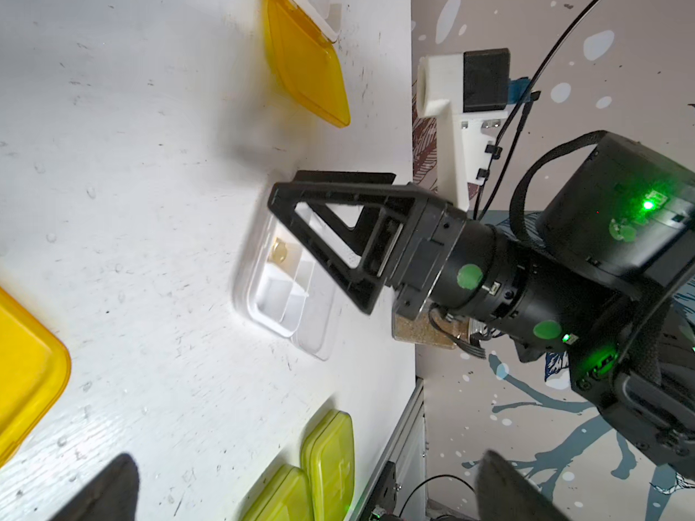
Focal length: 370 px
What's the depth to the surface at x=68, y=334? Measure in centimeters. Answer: Around 14.5 cm
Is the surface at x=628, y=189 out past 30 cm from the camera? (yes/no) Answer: No
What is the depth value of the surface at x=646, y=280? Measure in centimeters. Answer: Around 21.9 cm
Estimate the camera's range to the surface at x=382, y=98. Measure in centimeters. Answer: Around 47.1 cm
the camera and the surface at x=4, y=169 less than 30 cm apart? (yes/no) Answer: Yes
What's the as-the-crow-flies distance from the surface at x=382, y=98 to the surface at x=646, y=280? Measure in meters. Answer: Around 0.342 m
